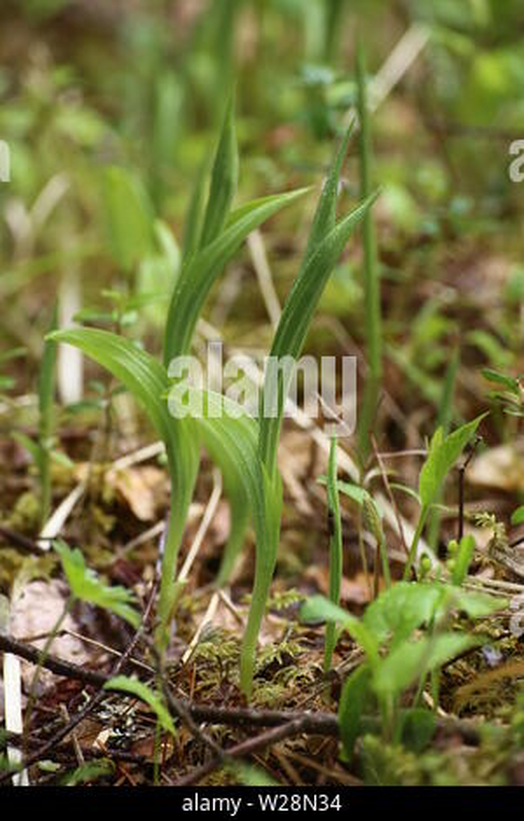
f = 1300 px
The longest side of the green grass blade @ (367,268) is approximately 181mm.
Edge to edge, the twig @ (245,750) spans 4mm.
The vector from the pointed green leaf @ (210,269) to the twig @ (245,750) has a length of 170mm.
